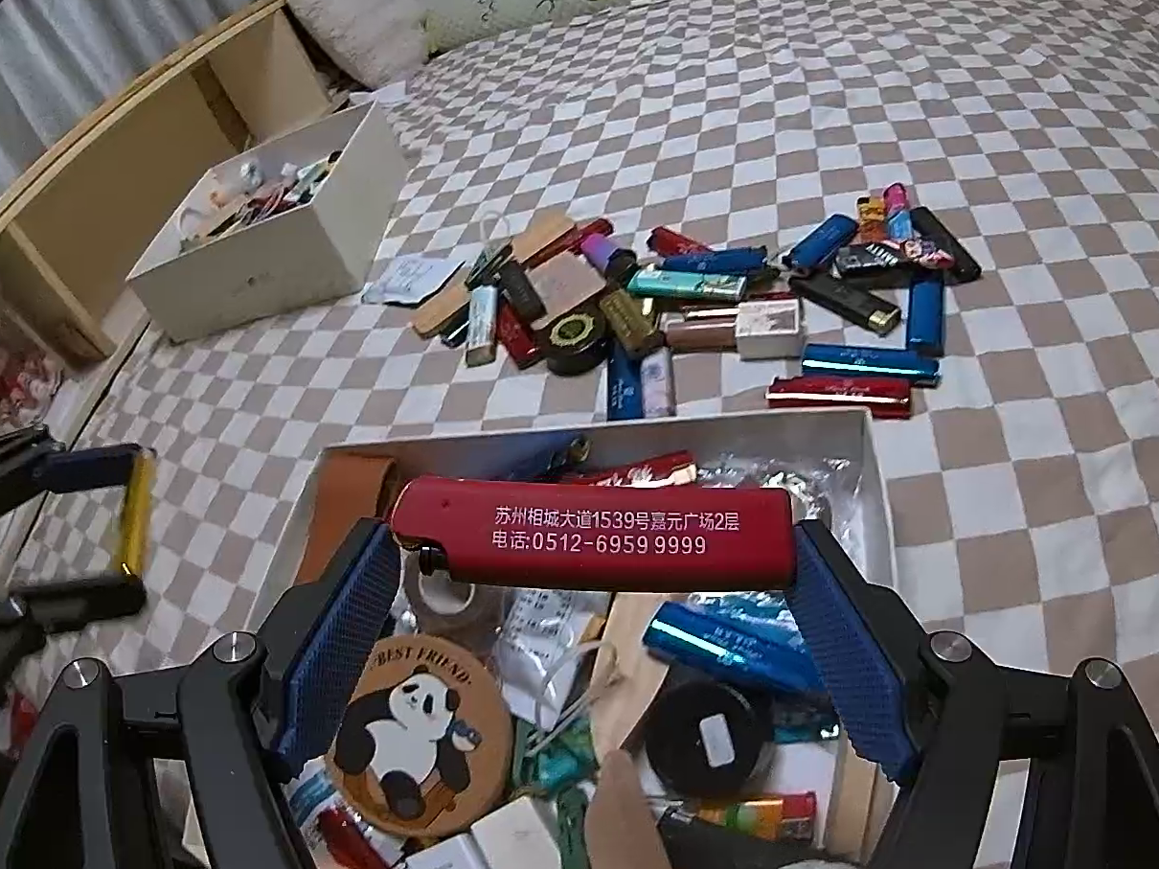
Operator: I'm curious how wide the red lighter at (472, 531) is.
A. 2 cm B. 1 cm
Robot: A
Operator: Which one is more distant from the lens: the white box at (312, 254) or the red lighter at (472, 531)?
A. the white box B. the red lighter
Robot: A
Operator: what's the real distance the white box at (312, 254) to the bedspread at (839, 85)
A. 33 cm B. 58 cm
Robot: B
